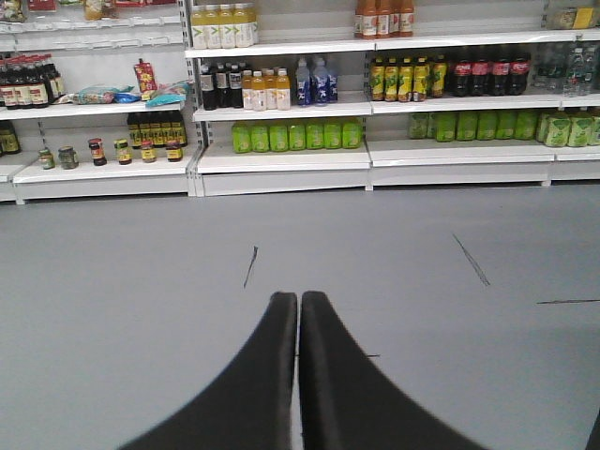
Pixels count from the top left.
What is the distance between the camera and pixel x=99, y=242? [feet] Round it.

Approximately 7 ft.

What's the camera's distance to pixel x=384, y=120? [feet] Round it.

Approximately 9 ft.

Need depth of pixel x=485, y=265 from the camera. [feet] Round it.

Approximately 6 ft.

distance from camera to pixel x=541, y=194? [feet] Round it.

Approximately 7 ft.

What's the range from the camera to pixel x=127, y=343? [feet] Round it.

Approximately 5 ft.

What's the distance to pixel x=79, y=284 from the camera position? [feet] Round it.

Approximately 6 ft.

